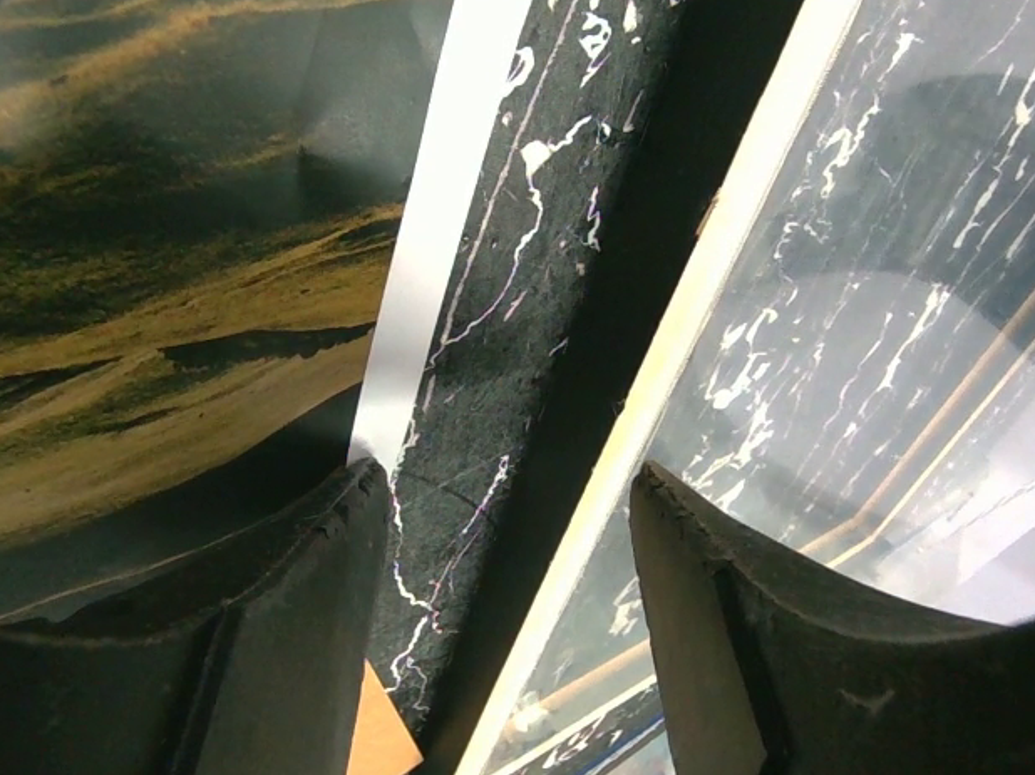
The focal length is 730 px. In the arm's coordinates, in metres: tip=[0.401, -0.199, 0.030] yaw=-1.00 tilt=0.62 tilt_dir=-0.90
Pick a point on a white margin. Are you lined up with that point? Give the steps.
White margin: at (442, 193)
Spot straight below the gripper: (464, 422)
Offset right in the picture ≈ -0.002 m
Offset up in the picture ≈ 0.058 m
Picture right, in the arm's axes = (cos(yaw), sin(yaw)) = (cos(-1.00), sin(-1.00)) = (0.540, -0.841)
Picture up, in the arm's axes = (-sin(yaw), cos(yaw)) = (0.841, 0.540)
Move = offset right × picture right + offset up × picture up = -0.002 × (0.540, -0.841) + 0.058 × (0.841, 0.540) = (0.048, 0.033) m
New position = tip + move = (0.401, -0.199) + (0.048, 0.033) = (0.449, -0.166) m
Length of the move = √(0.048² + 0.033²) = 0.058 m
Lined up (within 0.02 m)? 0.058 ≥ 0.02, so no
